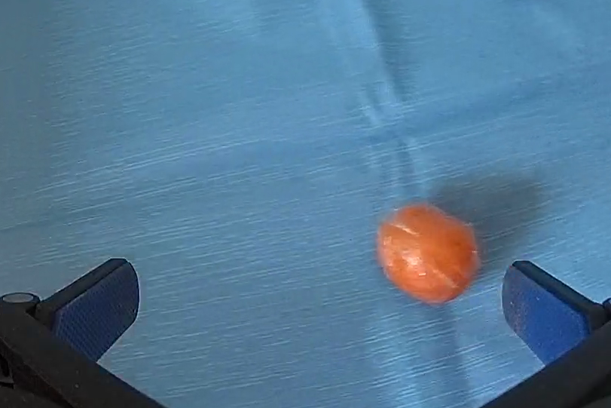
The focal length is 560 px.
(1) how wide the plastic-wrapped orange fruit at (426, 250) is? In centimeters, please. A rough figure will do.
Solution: 4 centimeters
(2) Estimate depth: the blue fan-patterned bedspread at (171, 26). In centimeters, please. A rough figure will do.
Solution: 27 centimeters
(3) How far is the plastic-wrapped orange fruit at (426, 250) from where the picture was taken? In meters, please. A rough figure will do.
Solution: 0.20 meters
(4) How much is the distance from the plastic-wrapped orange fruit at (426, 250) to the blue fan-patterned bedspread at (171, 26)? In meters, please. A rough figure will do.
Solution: 0.16 meters
